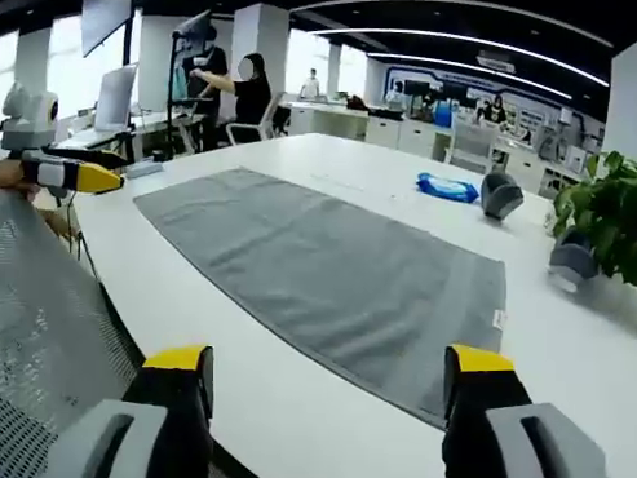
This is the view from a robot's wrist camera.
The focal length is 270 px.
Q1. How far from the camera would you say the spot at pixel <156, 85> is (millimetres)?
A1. 3470 mm

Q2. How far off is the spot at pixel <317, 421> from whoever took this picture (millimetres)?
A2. 189 mm

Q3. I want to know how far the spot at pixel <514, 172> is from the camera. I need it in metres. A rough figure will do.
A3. 2.10 m

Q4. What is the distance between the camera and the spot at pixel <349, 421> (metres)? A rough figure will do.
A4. 0.19 m

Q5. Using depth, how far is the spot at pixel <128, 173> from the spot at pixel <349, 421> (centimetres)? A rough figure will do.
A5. 81 cm

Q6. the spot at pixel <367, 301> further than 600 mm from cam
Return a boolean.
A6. False

